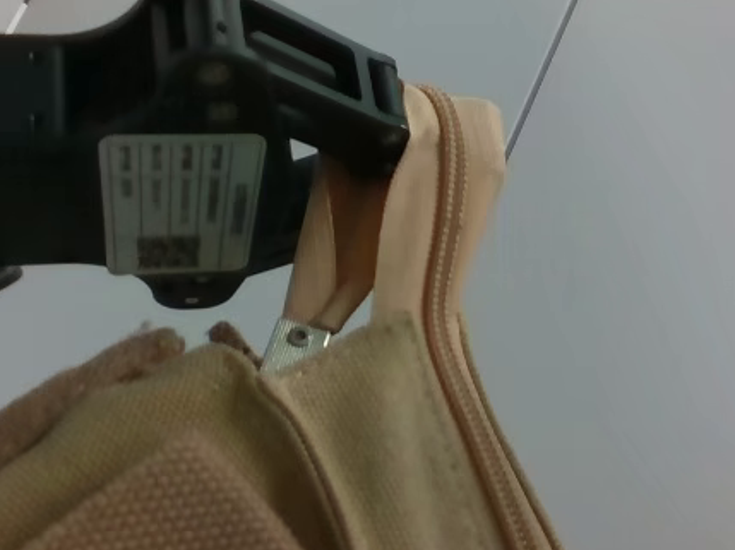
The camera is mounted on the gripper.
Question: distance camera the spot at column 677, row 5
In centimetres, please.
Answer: The depth is 52.2 centimetres.

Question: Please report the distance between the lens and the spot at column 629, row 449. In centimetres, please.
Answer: Around 44.6 centimetres.

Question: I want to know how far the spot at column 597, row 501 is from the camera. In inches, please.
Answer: Maybe 17.5 inches.

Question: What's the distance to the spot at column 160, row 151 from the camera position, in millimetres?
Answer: The camera is 200 millimetres from the spot at column 160, row 151.

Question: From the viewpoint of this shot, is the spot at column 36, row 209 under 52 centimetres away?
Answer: Yes

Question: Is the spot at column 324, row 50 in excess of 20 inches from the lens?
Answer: No

